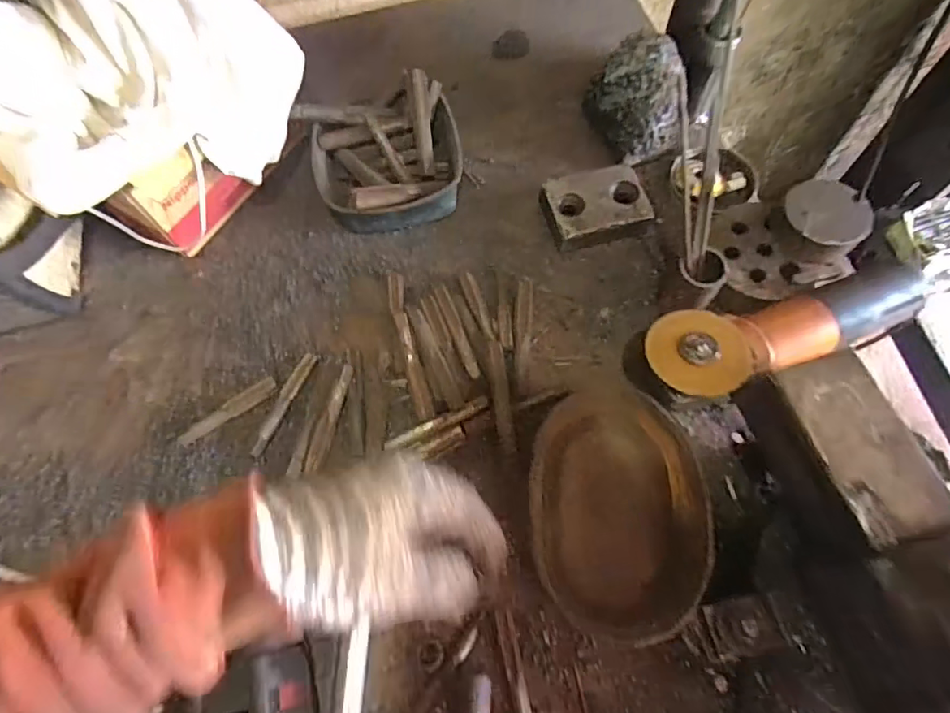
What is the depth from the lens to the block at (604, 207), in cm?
58.8
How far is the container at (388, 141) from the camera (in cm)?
58.3
